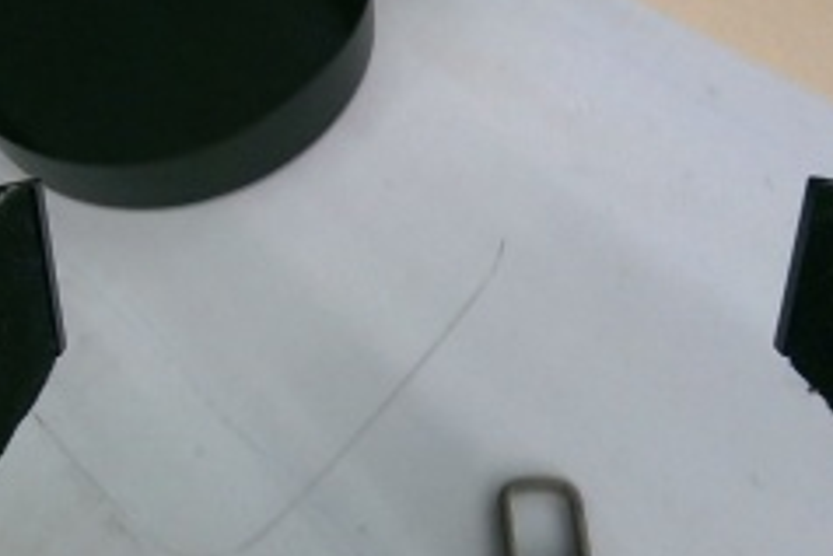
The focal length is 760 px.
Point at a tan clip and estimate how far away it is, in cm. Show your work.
Position in the image: (544, 547)
Opposite edges: (500, 541), (587, 534)
Span in the image = sqrt((587 - 500)^2 + (541 - 534)^2) = 87 px
Physical span ≈ 2.1 cm
Distance from the camera = focal length * physical span / span in the image = 760 * 2.1 / 87 = 18.3 cm
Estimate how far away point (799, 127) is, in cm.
24.5
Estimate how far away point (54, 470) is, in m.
0.213
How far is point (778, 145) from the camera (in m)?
0.243
